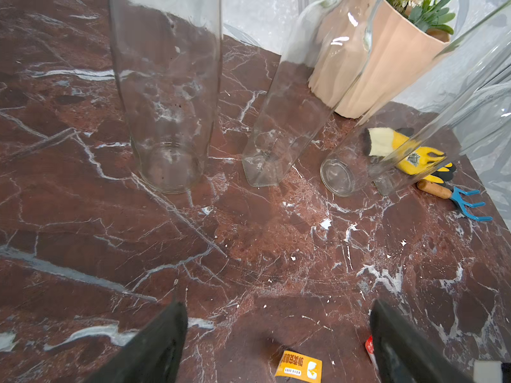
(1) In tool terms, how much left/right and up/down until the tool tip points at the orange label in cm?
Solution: 2.3 cm to the right, then 16.9 cm down
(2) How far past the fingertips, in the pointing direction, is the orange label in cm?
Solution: 6.1 cm
